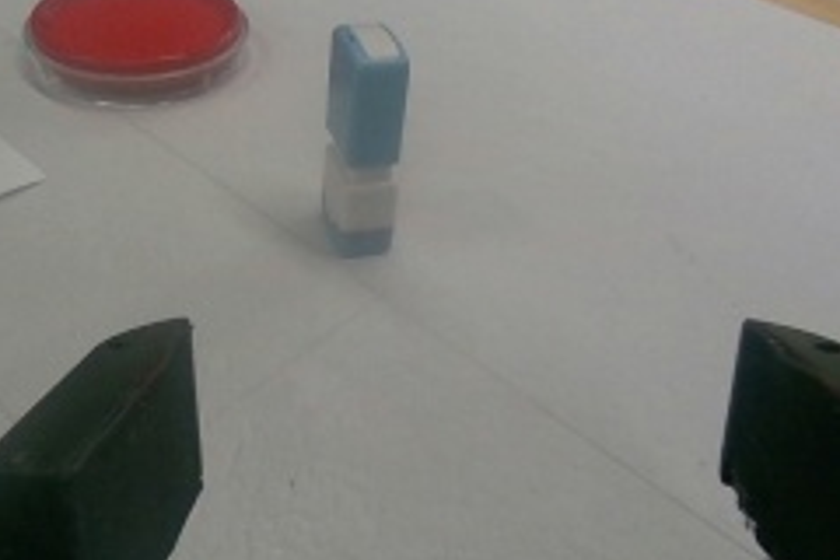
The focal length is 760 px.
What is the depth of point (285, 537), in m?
0.160
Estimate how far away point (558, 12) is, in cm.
34.7
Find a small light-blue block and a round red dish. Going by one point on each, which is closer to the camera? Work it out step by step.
Small light-blue block: at (365, 54), depth ≈ 18.2 cm
Round red dish: at (134, 26), depth ≈ 28.0 cm
Comparison: 18.2 < 28.0
Closer: small light-blue block
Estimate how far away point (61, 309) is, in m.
0.198
